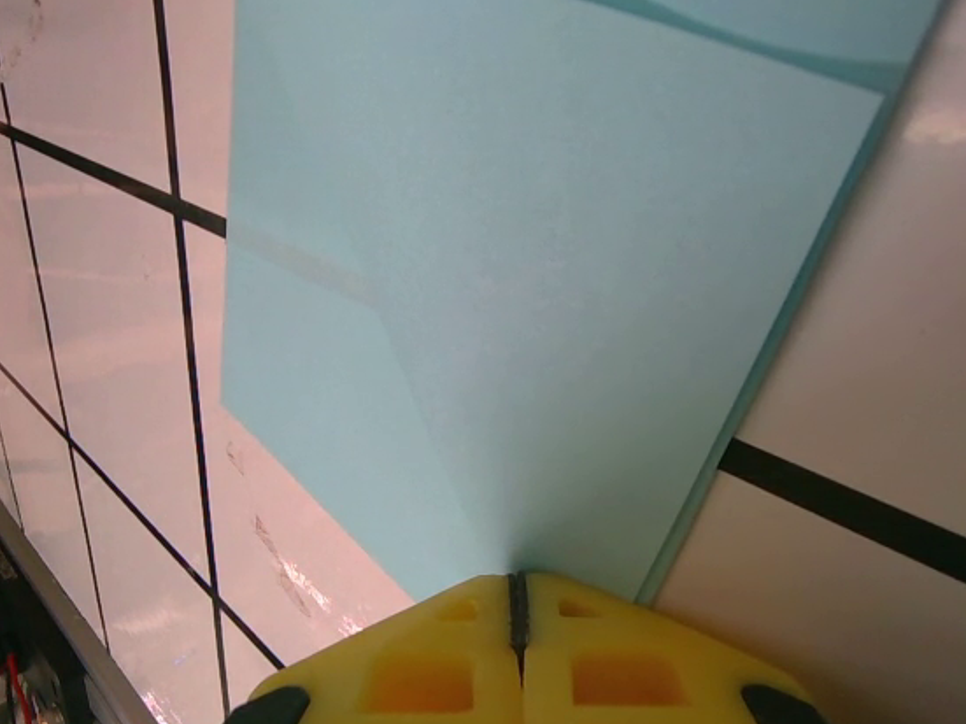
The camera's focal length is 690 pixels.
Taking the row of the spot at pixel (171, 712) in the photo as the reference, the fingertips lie above it.
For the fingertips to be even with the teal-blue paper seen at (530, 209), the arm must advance 10 millimeters.
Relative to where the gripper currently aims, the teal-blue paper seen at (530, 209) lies 0 millimeters to the right and 52 millimeters up.
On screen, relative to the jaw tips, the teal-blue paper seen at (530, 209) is higher.
